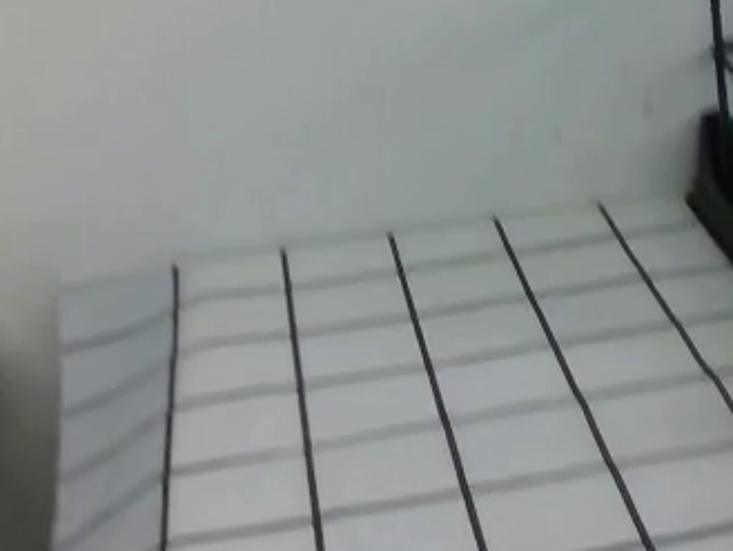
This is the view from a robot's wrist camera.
Pixel [711, 349] sits 48.7 centimeters from the camera.
Along the camera's viewing axis, pixel [257, 230] is 58.6 centimeters out.
For pixel [497, 143] versus pixel [230, 498], closer to the camera is pixel [230, 498].
The camera's distance to pixel [551, 39] comes out to 56.0 centimeters.
Measured from the camera, pixel [16, 179] is 55.9 centimeters away.
